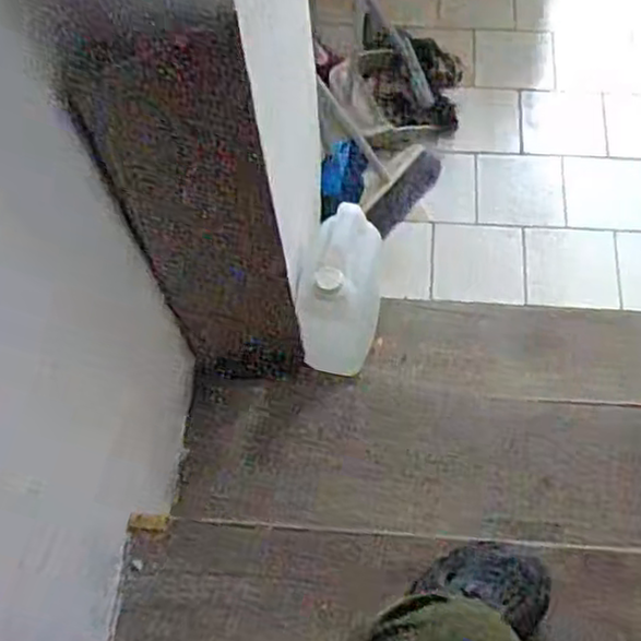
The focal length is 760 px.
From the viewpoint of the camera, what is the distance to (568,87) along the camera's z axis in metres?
1.888

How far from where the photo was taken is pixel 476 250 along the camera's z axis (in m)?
1.680

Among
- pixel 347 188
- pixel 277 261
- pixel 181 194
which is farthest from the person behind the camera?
pixel 347 188

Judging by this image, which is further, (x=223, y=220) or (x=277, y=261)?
(x=277, y=261)

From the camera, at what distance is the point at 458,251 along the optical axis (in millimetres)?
1674

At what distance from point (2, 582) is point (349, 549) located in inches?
18.56

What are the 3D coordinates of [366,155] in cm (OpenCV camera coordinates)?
(9.9, -35.8, 163.6)

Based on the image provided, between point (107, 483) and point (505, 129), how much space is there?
1.321m

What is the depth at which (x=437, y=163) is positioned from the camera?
68.35 inches

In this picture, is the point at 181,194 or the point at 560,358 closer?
the point at 181,194

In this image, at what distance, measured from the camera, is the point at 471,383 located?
139.5cm

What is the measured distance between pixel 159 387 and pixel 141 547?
19.2 cm

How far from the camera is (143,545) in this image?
920 millimetres

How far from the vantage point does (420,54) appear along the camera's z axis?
73.00 inches

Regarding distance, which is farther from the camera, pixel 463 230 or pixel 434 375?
pixel 463 230

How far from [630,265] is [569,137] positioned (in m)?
0.364

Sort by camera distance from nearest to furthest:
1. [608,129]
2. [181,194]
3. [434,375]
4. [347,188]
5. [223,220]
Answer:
1. [181,194]
2. [223,220]
3. [434,375]
4. [347,188]
5. [608,129]

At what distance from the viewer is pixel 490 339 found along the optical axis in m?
1.409

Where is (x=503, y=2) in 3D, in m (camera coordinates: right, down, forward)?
(0.477, -0.826, 1.940)

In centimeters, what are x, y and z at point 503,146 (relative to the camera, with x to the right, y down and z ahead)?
(43.5, -41.2, 178.2)

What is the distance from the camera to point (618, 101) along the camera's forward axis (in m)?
1.855

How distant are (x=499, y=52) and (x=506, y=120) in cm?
21.1

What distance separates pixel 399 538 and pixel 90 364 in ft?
1.603
